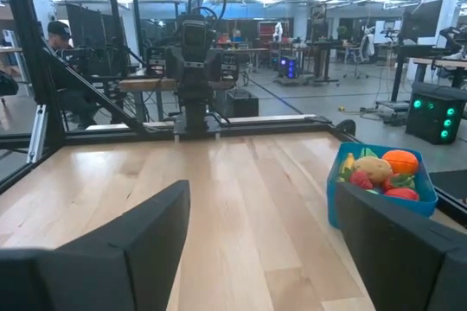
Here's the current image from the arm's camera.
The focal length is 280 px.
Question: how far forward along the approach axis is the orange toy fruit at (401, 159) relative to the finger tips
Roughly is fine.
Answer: Approximately 32 cm.

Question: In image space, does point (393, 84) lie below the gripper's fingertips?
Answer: No.

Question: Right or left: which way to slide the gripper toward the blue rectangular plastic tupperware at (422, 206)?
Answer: Right.

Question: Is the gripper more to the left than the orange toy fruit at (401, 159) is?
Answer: Yes.

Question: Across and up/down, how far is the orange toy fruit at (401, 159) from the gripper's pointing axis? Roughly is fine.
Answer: 26 cm to the right; 11 cm down.

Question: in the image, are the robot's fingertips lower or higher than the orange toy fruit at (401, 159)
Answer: Lower.

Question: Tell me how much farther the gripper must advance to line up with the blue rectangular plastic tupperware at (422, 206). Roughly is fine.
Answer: Approximately 20 cm.

